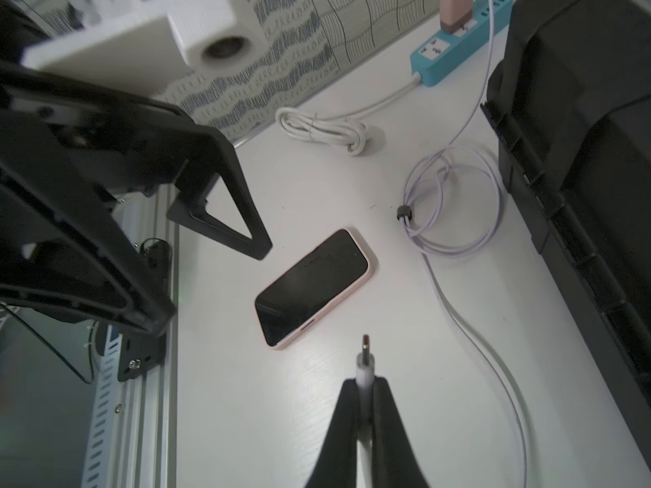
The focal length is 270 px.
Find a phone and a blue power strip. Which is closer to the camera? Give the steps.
Phone: pixel (331, 271), depth ≈ 33.8 cm
Blue power strip: pixel (445, 49), depth ≈ 40.5 cm
Comparison: 33.8 < 40.5
Closer: phone
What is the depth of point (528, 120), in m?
0.20
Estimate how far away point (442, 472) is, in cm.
22.8
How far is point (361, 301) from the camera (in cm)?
31.7
